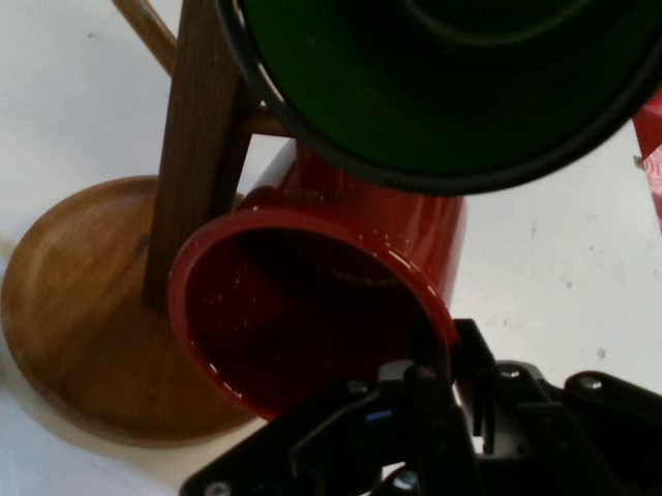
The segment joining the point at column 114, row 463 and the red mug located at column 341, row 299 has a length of 11.9cm.
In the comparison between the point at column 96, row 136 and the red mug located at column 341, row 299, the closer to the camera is the red mug located at column 341, row 299.
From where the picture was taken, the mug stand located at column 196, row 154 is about 21.7cm away.
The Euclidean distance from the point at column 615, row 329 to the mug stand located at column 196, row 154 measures 30.4cm.
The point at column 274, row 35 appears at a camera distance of 14.4cm.
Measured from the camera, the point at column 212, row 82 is 19.3cm away.
